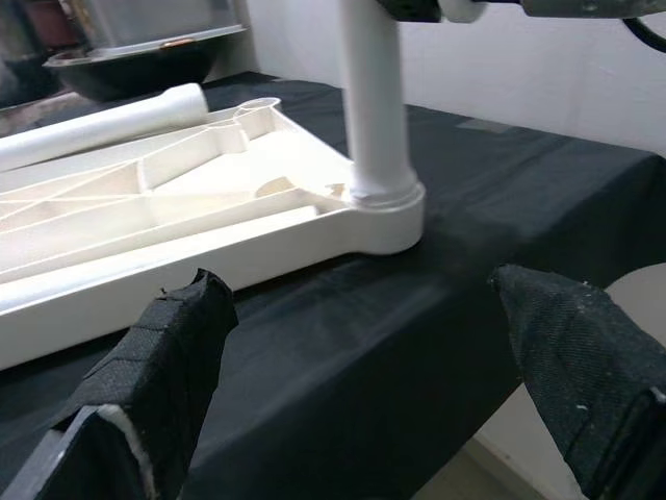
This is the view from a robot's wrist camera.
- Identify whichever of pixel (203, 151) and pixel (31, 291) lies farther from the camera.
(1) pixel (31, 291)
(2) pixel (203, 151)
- 2
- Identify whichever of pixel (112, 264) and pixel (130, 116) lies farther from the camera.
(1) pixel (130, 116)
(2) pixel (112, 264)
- 1
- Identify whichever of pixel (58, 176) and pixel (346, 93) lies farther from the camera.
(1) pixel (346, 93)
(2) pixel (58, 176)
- 2
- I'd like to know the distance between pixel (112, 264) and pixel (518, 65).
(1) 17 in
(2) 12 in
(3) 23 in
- 1
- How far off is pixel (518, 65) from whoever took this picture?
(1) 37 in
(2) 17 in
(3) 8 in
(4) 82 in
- 2
